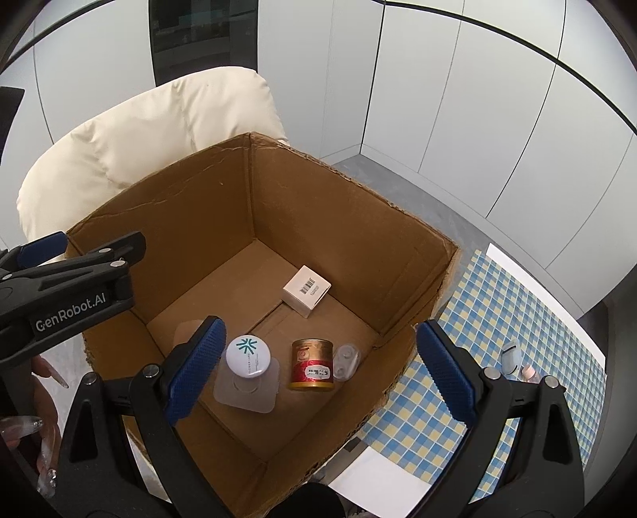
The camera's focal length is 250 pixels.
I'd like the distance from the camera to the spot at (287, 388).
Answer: Approximately 29.6 centimetres.
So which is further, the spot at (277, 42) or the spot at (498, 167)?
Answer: The spot at (498, 167).
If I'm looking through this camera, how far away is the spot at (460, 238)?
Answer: Approximately 111.3 centimetres.
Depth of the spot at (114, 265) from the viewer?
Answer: Approximately 7.4 centimetres.
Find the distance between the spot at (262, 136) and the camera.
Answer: Approximately 29.0 centimetres.
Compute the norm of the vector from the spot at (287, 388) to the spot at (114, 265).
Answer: Approximately 28.8 centimetres.
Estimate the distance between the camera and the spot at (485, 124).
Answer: Approximately 84.6 centimetres.
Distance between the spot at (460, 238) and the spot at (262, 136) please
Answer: Approximately 114.8 centimetres.
